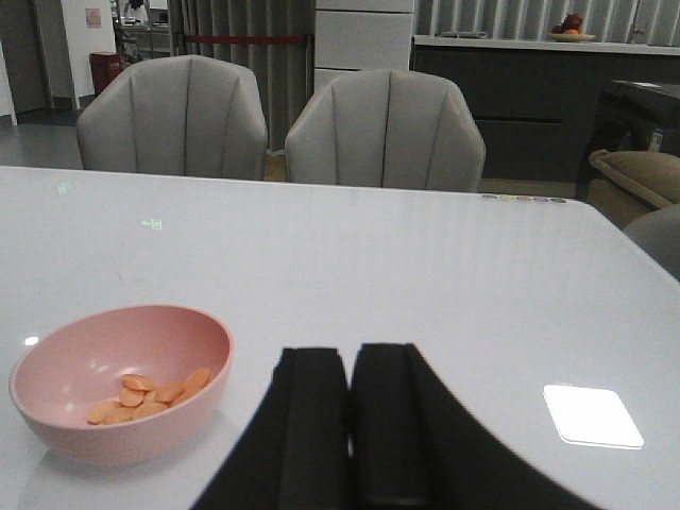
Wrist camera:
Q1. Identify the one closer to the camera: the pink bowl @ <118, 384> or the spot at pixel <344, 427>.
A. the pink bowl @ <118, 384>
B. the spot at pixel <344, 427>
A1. B.

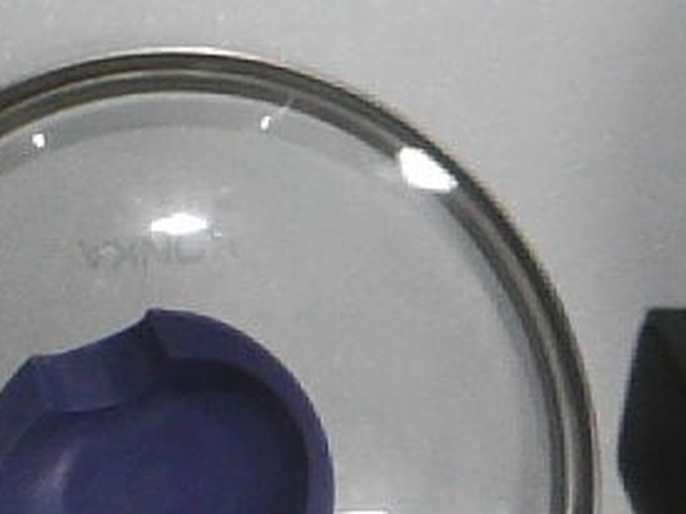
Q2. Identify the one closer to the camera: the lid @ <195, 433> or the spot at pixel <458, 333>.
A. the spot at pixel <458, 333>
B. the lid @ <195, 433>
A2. B.

